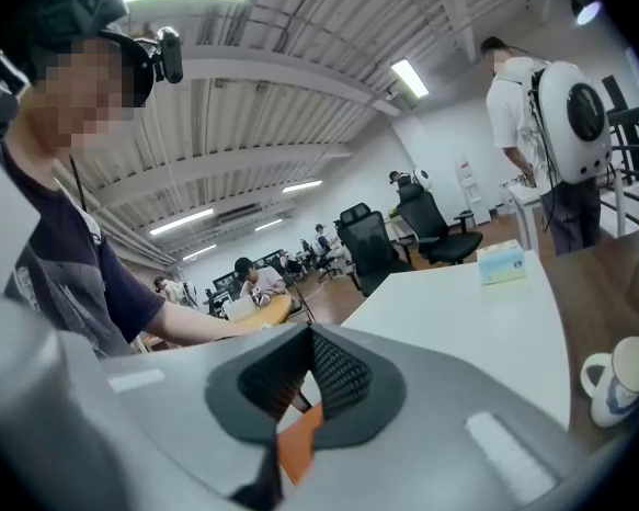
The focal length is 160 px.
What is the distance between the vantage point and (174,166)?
1.66 meters

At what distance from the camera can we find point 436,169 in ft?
8.14

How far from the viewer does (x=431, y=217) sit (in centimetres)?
149.9

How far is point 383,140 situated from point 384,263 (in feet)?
9.82

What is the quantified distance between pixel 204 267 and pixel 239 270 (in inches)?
163.27

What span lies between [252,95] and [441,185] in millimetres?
3319

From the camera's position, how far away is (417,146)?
2530 mm

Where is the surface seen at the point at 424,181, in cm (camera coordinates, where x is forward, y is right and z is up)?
(191.1, 143.5, 98.6)

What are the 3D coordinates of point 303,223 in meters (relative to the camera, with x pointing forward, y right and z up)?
(5.421, -0.548, 1.078)

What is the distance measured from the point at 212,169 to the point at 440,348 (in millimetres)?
2907

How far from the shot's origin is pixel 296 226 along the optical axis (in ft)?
18.26

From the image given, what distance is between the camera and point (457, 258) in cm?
111.0

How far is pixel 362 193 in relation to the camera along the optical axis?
389.9 centimetres

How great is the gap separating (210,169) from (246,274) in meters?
1.74

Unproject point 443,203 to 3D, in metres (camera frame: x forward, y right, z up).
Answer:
(2.644, 2.360, 0.959)

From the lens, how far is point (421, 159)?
8.503 feet

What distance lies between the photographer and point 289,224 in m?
5.56

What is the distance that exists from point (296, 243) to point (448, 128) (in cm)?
503.0
